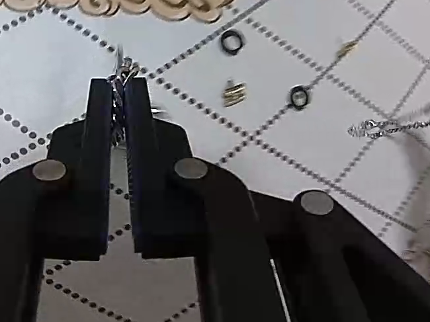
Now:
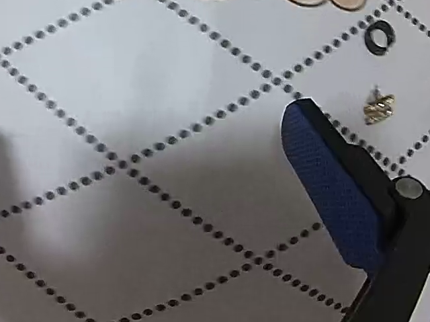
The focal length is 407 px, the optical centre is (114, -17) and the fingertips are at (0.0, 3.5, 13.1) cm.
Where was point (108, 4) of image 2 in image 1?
[22, 21]
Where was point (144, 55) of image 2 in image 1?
[50, 60]
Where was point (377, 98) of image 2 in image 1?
[232, 86]
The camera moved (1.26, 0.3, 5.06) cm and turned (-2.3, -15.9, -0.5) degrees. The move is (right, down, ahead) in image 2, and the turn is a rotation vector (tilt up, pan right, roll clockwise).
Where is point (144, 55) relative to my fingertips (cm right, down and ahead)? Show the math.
In image 1: (50, 60)
Lens distortion: too large to triangulate
Depth ≈ 14.7 cm
Right of the camera = (x − centre x) × depth ÷ focal length = (144 − 114) × 14.7 ÷ 407 = 1.1 cm
Down from the camera = (y − centre y) × depth ÷ focal length = (55 − (-17)) × 14.7 ÷ 407 = 2.6 cm
Offset = (right, down, depth) − fingertips = (1.1, 2.6, 14.7) − (0.0, 3.5, 13.1) = (1.1, -0.9, 1.6) cm
Between the fingers? no
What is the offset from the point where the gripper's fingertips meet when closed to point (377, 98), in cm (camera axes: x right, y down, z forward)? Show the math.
In image 1: (232, 86)
Lens distortion: too large to triangulate
Depth ≈ 12.9 cm
Right of the camera ≈ 10.2 cm
Down from the camera ≈ 4.5 cm
Offset = (right, down, depth) − fingertips = (10.2, 4.5, 12.9) − (0.0, 3.5, 13.1) = (10.2, 1.0, -0.2) cm
Between the fingers? no
